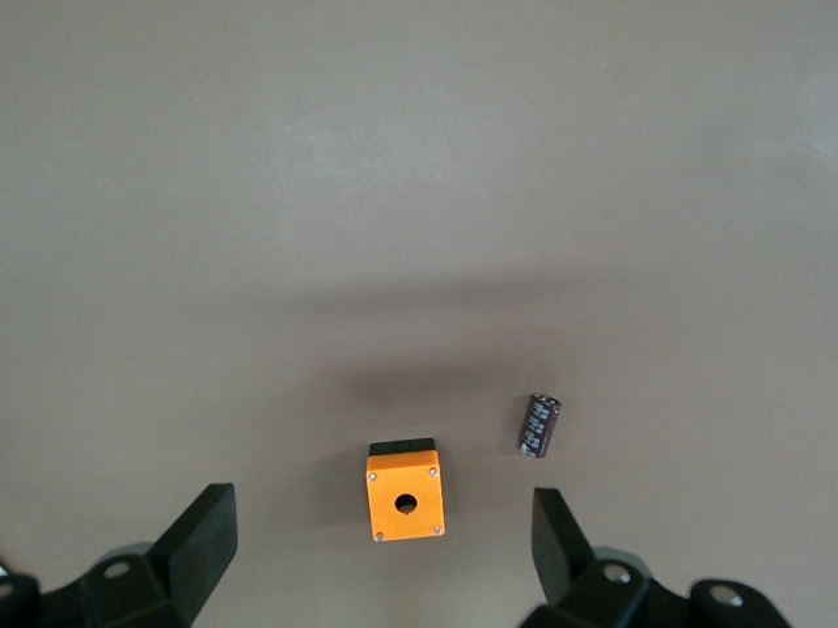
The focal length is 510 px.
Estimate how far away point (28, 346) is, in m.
0.511
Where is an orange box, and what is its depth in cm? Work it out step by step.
Position in the image: (402, 467)
Edges: (400, 442), (409, 538)
Apparent size = √((409 − 400)² + (538 − 442)²) = 96 px
Actual size ≈ 9.6 cm
Depth = focal length × actual size ÷ apparent size = 510 × 9.6 ÷ 96 = 51.0 cm
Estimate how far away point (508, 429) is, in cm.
55.6
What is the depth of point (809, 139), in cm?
51.0
